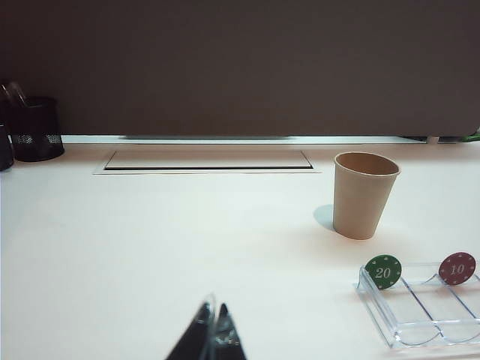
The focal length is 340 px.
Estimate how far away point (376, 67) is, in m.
0.674
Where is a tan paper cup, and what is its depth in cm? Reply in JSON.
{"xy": [365, 175], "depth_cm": 37.8}
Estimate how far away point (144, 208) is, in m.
0.476
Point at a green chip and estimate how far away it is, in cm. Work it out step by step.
Position in the image: (384, 268)
Edge pixels: (372, 278), (398, 261)
Size in the image = √((398 − 372)² + (278 − 261)²) = 31 px
Real size ≈ 3.1 cm
Distance = focal length × real size ÷ size in the image = 340 × 3.1 ÷ 31 = 34.0 cm
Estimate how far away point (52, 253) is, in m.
0.381
